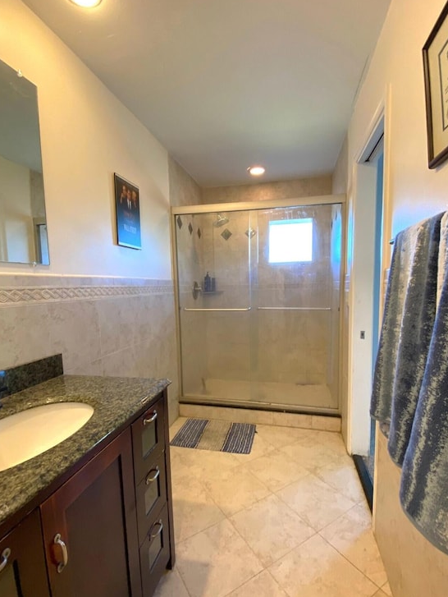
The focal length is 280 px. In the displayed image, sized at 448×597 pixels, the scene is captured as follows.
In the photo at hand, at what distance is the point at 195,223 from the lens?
297 centimetres

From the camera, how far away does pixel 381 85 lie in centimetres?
134

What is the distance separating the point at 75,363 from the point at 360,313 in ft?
5.84

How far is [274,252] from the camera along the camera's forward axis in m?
2.99

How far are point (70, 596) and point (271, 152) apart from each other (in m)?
2.92

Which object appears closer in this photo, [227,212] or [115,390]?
[115,390]

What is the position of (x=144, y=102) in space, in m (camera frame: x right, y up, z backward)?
(-0.51, 1.26, -1.91)

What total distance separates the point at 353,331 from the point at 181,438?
1636 millimetres

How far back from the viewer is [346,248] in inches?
92.6

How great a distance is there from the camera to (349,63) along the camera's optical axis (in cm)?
158

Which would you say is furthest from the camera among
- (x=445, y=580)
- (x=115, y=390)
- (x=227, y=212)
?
(x=227, y=212)

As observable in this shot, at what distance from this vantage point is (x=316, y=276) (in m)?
2.91

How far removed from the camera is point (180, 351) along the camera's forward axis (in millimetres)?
2778

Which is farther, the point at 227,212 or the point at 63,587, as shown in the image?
the point at 227,212

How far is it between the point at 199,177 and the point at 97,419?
9.49 ft

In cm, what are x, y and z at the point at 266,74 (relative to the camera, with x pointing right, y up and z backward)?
(24, 126, -166)

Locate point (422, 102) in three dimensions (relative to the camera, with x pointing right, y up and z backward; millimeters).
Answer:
(638, 625, -920)

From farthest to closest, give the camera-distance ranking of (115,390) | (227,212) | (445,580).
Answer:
(227,212)
(115,390)
(445,580)

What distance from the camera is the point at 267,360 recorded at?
122 inches

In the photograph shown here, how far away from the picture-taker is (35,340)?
124cm

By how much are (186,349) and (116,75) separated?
2.16 m

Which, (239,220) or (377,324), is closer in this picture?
(377,324)

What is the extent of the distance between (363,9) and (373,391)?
5.29 feet
